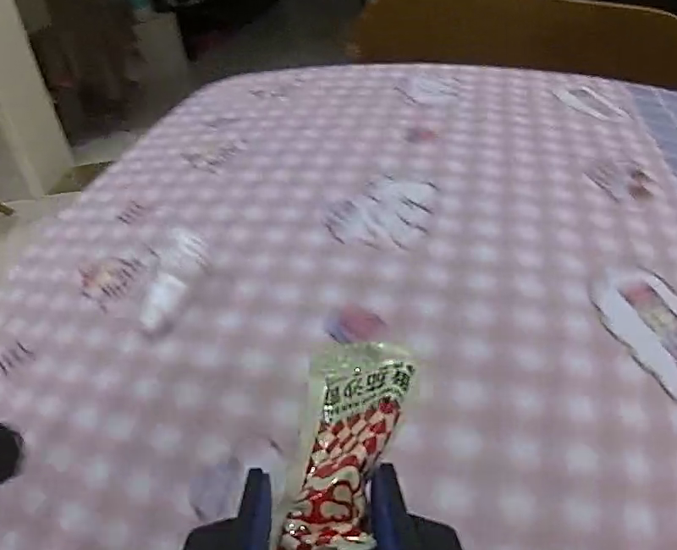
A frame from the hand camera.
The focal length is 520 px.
Input: Tell me how far into the scene the bottle located at x=172, y=282 sits, measured from the camera.
Options: 64 mm | 167 mm | 270 mm | 103 mm
Output: 270 mm
Input: Is the red-and-white snack wrapper located at x=349, y=454 in excess of 90 mm from the lens?
Options: No | Yes
Output: Yes
Input: the depth at the pink checked tablecloth located at x=522, y=429?
Options: 197 mm | 112 mm | 64 mm
Output: 197 mm
Input: What's the range from the camera to point x=453, y=68?
Options: 141 mm | 73 mm | 274 mm | 532 mm
Output: 532 mm
